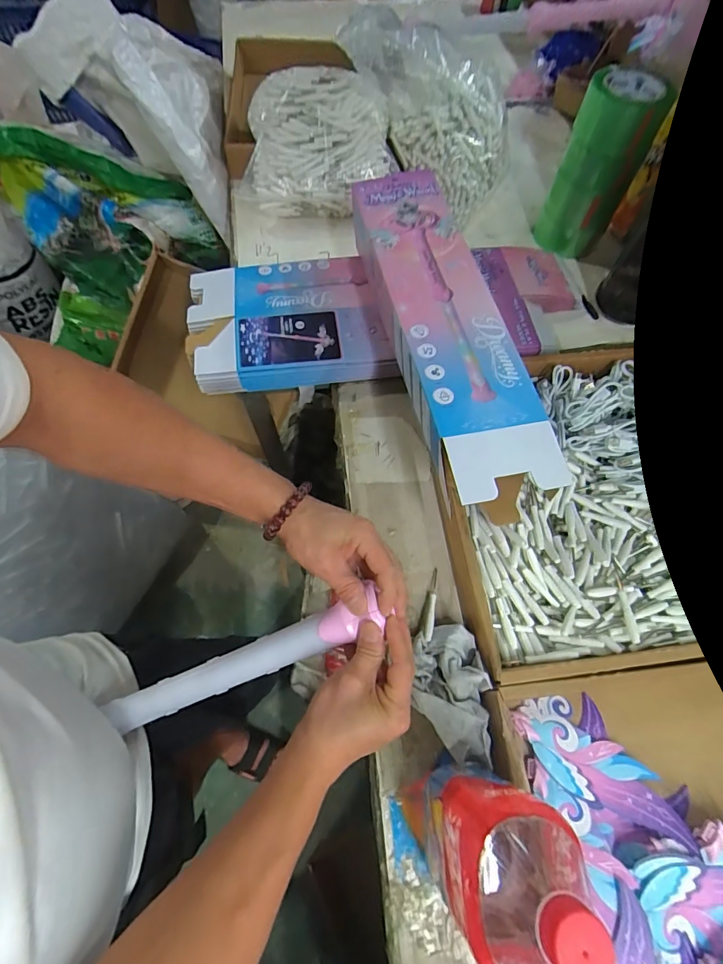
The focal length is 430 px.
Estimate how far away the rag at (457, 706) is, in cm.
42.3
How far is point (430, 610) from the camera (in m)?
0.466
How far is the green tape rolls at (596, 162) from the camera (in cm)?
65.7
